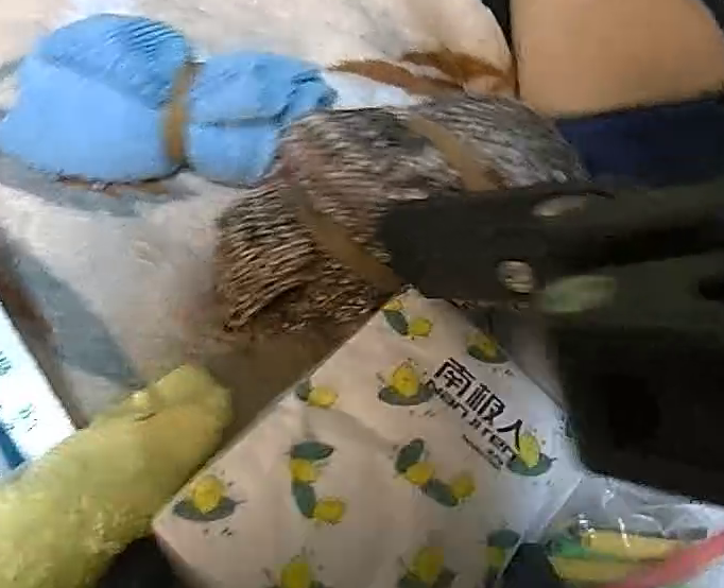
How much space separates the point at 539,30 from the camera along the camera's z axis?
181 mm

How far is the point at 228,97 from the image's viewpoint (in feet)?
0.43

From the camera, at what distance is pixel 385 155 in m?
0.11

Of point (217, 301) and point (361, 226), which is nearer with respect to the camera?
point (361, 226)

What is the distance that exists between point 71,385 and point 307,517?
0.06 metres

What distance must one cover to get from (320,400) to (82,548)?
0.04m

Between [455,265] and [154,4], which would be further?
[154,4]

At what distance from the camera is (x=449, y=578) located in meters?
0.10

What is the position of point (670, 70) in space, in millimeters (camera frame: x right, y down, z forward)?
(79, -60, 149)

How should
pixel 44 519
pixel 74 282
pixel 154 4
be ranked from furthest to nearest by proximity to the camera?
pixel 154 4 > pixel 74 282 > pixel 44 519

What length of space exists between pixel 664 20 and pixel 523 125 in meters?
0.07

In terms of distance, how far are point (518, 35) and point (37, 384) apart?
16.6 cm

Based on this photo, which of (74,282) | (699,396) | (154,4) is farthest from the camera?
(154,4)

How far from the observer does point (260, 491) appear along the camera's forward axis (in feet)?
0.31

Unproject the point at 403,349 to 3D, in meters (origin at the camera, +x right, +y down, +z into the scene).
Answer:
(0.007, 0.009, 0.108)

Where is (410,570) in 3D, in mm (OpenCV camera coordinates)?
(8, 43, 96)

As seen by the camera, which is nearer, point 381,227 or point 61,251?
point 381,227

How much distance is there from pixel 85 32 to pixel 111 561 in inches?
4.40

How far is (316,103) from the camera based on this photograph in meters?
0.14

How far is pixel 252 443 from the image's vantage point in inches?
3.88

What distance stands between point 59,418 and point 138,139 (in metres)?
0.06

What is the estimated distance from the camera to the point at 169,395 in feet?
0.36

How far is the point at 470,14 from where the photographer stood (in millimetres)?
188
